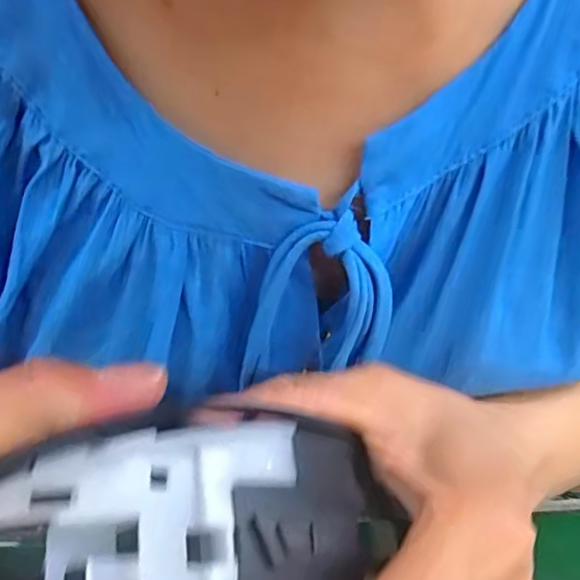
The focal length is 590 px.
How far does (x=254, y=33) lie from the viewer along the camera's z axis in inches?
5.87

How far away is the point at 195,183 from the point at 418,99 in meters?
0.06

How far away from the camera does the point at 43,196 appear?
0.16 meters

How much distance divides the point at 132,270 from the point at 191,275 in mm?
17

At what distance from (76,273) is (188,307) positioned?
33mm

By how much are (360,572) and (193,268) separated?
0.307ft

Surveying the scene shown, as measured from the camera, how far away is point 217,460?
123mm

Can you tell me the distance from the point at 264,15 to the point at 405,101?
0.141 feet

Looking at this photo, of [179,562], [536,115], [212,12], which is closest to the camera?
[179,562]

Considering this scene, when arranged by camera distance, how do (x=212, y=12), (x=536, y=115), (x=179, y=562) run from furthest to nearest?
(x=536, y=115) → (x=212, y=12) → (x=179, y=562)

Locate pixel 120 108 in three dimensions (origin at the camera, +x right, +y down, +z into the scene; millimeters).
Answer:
(-43, -45, 153)

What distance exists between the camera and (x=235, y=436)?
12.8 cm

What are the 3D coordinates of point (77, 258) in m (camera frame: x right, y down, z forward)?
(-0.060, -0.009, 0.167)

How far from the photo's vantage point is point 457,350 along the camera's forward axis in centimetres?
19.7

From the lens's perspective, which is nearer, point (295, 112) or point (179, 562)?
point (179, 562)

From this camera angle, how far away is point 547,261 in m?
0.19

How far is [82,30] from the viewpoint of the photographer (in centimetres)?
14.6

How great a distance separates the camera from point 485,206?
180 mm

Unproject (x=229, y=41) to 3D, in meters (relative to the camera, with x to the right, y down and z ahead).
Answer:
(-0.015, -0.058, 0.149)

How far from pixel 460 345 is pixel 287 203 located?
0.08 m

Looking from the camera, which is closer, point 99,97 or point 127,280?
point 99,97

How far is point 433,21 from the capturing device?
0.16 meters
